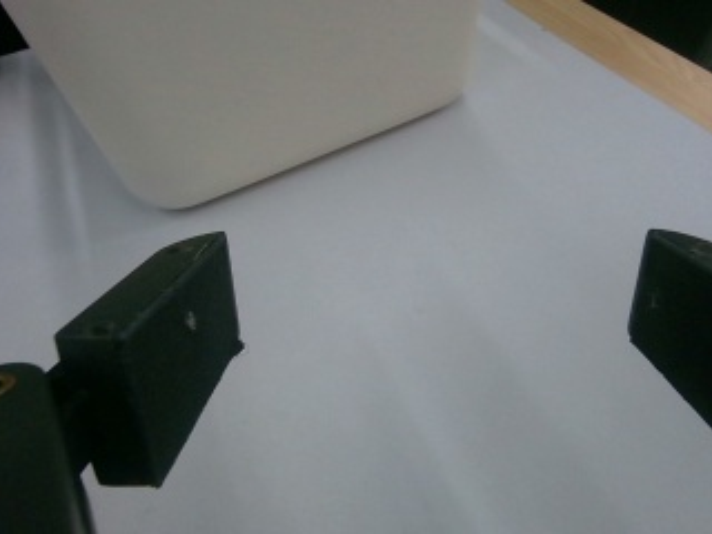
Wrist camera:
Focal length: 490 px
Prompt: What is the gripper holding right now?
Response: Nothing, its jaws are empty.

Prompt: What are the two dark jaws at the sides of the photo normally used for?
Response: They are used to grip and hold objects.

Prompt: Guess how far the white bin seen at (252, 92) is from the lens. Roughly is fine. Tell me briefly.
Response: Maybe 262 millimeters.

Prompt: camera to the point at (475, 277) distance pls
Roughly is fine. Tell me briefly.
Response: About 259 millimeters from the camera.

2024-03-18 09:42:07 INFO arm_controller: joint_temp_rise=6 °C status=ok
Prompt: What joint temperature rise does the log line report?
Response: The log line reports a joint temperature rise of 6 °C.

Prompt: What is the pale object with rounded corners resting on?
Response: A white surface.

Prompt: what's the gap in depth from the point at (192, 268) to the point at (577, 343)
Roughly is fine. Answer in a sentence.
Response: The point at (577, 343) is farther by 142 millimeters.

Prompt: Need depth of the point at (265, 446) from the camera. Roughly is fine. Tell me briefly.
Response: Around 215 millimeters.

